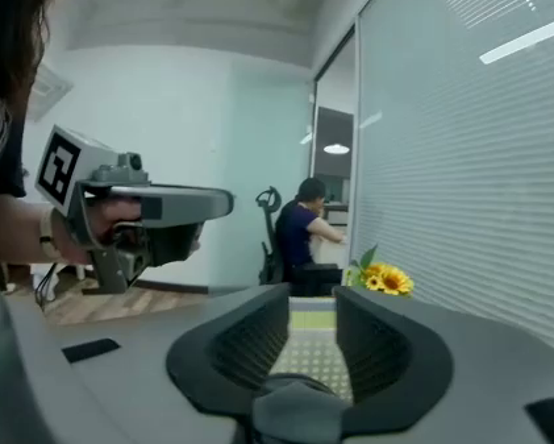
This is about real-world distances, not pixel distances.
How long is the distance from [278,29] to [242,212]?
2.265 meters

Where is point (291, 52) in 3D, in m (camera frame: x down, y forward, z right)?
(-2.019, 1.857, 0.108)

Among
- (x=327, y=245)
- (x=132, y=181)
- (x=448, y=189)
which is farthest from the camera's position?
(x=327, y=245)

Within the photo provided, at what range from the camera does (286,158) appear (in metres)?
1.891

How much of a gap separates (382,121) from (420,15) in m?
0.529

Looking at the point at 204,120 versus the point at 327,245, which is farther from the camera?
the point at 204,120

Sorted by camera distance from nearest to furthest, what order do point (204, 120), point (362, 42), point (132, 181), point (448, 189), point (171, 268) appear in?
point (132, 181) < point (448, 189) < point (362, 42) < point (204, 120) < point (171, 268)

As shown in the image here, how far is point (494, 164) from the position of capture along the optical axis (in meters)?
0.314

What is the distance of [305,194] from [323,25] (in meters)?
1.921

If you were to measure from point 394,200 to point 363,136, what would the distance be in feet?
1.393

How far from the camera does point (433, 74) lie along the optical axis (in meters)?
0.447

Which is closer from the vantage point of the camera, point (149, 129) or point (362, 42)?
point (362, 42)

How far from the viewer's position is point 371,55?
79.0cm

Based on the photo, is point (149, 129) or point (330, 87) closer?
point (149, 129)

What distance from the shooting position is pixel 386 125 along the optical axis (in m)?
0.749

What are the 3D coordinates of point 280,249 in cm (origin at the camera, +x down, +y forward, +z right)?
(19.7, 142.9, 2.6)

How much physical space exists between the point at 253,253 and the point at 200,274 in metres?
0.581

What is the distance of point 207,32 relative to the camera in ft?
5.431

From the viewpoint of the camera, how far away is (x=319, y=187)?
1429 millimetres

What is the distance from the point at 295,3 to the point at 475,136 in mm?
2641

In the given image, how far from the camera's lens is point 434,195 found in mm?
525

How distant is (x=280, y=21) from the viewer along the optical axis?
5.709 ft

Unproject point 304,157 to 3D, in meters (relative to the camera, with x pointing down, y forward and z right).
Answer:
(-0.645, 1.908, 0.270)
